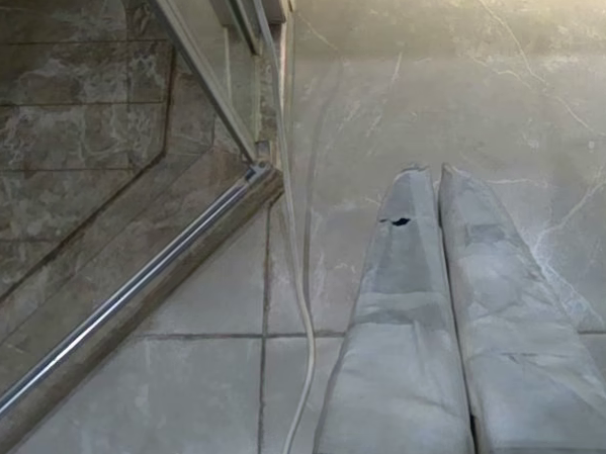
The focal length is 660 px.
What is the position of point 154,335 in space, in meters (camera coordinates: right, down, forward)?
(-0.153, 0.112, 0.690)

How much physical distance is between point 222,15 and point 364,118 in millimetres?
205

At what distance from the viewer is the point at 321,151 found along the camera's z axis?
2.425 feet

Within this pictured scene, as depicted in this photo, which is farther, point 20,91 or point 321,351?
point 20,91

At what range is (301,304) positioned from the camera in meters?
0.692

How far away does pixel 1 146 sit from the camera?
74.3cm

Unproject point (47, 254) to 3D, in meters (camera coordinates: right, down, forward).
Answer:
(-0.264, 0.029, 0.704)

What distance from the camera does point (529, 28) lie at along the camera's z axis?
0.747 meters

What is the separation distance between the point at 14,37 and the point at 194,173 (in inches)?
10.93

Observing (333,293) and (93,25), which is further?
(93,25)

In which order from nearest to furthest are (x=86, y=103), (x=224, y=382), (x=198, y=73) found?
(x=198, y=73) → (x=224, y=382) → (x=86, y=103)

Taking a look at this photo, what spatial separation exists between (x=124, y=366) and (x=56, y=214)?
0.176m

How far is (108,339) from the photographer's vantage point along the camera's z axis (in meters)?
0.672

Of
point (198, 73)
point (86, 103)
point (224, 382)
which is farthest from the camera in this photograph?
point (86, 103)

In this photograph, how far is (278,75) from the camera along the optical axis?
74.3cm

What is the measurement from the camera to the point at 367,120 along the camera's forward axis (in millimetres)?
742

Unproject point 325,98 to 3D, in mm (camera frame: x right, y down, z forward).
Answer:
(23, -147, 755)

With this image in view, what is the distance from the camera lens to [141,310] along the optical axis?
680 millimetres

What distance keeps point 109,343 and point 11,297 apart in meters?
0.113

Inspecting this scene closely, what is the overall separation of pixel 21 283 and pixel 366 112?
0.406m

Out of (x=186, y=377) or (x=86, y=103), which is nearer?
(x=186, y=377)

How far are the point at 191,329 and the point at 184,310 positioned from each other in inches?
0.82

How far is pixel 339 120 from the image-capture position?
0.746 metres
